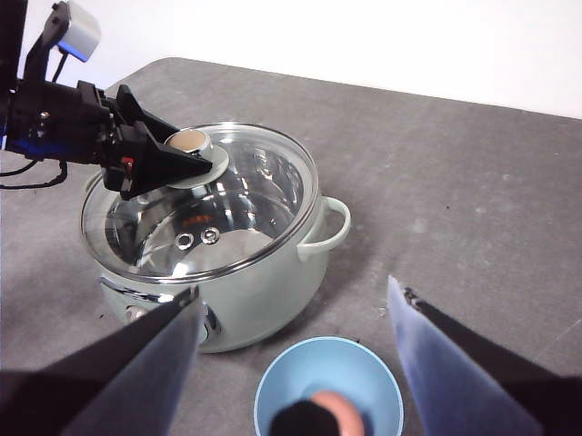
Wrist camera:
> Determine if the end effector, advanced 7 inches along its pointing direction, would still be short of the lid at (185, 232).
yes
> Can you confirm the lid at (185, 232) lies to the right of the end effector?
no
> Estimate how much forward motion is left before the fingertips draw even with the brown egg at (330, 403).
15.3 centimeters
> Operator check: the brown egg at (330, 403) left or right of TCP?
right
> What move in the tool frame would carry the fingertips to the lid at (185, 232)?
14.1 centimeters left, 13.1 centimeters down, 35.6 centimeters forward
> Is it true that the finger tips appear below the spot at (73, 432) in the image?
no
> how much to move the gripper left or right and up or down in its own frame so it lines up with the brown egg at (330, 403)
2.8 centimeters right, 20.2 centimeters down
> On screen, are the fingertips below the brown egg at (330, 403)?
no
